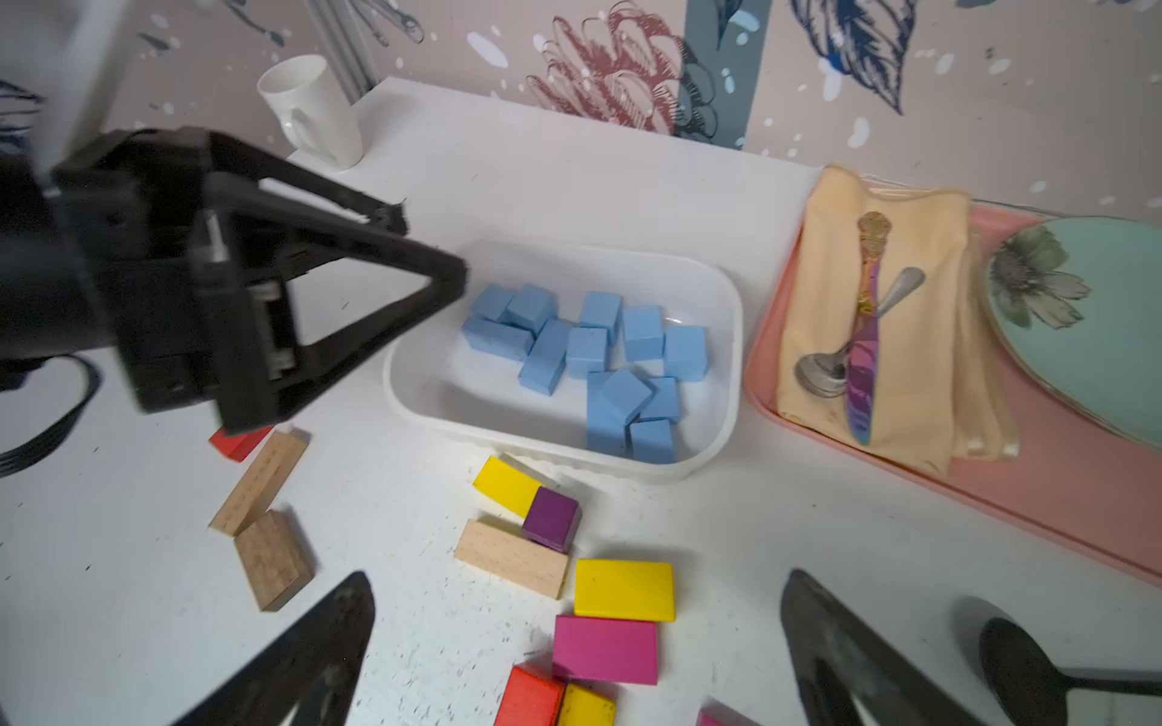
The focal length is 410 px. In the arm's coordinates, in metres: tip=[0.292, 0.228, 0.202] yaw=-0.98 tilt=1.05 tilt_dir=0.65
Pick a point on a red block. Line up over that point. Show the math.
Red block: pixel (534, 686)
Where the gripper would land: (608, 627)
Gap right in the picture ≈ -0.040 m
Gap up in the picture ≈ -0.026 m
Picture right, in the arm's axes = (cos(yaw), sin(yaw)) = (cos(-0.98), sin(-0.98)) = (0.557, -0.830)
Picture up, in the arm's axes = (-sin(yaw), cos(yaw)) = (0.830, 0.557)
Move = gap right × picture right + gap up × picture up = -0.040 × (0.557, -0.830) + (-0.026) × (0.830, 0.557) = (-0.044, 0.019) m
Goal = tip + move = (0.292, 0.228) + (-0.044, 0.019) = (0.248, 0.247) m
Length of the move = √((-0.044)² + 0.019²) = 0.048 m
Lined up before moving (within 0.02 m)? 0.048 ≥ 0.02, so no
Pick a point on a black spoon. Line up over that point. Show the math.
Black spoon: pixel (1030, 686)
Where the gripper would land: (608, 627)
Gap right in the picture ≈ 0.218 m
Gap up in the picture ≈ -0.023 m
Picture right, in the arm's axes = (cos(yaw), sin(yaw)) = (cos(-0.98), sin(-0.98)) = (0.557, -0.830)
Picture up, in the arm's axes = (-sin(yaw), cos(yaw)) = (0.830, 0.557)
Move = gap right × picture right + gap up × picture up = 0.218 × (0.557, -0.830) + (-0.023) × (0.830, 0.557) = (0.102, -0.194) m
Goal = tip + move = (0.292, 0.228) + (0.102, -0.194) = (0.394, 0.034) m
Length of the move = √(0.102² + (-0.194)²) = 0.219 m
Lined up before moving (within 0.02 m)? 0.219 ≥ 0.02, so no
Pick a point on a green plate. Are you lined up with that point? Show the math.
Green plate: pixel (1050, 313)
Where the gripper would land: (608, 627)
Gap right in the picture ≈ 0.344 m
Gap up in the picture ≈ 0.192 m
Picture right, in the arm's axes = (cos(yaw), sin(yaw)) = (cos(-0.98), sin(-0.98)) = (0.557, -0.830)
Picture up, in the arm's axes = (-sin(yaw), cos(yaw)) = (0.830, 0.557)
Move = gap right × picture right + gap up × picture up = 0.344 × (0.557, -0.830) + 0.192 × (0.830, 0.557) = (0.351, -0.179) m
Goal = tip + move = (0.292, 0.228) + (0.351, -0.179) = (0.643, 0.049) m
Length of the move = √(0.351² + (-0.179)²) = 0.394 m
Lined up (within 0.02 m)? 0.394 ≥ 0.02, so no
